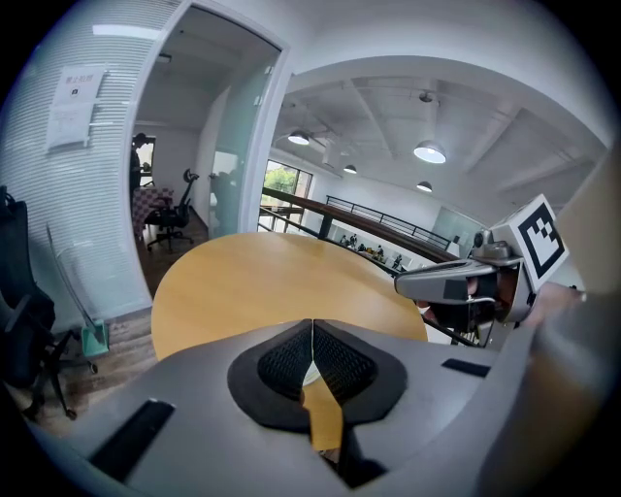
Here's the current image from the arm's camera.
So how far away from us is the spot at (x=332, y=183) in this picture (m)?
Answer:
~6.64 meters.
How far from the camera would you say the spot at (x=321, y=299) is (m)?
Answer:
~0.47 meters.
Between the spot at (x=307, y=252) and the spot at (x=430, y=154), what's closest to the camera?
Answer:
The spot at (x=307, y=252).
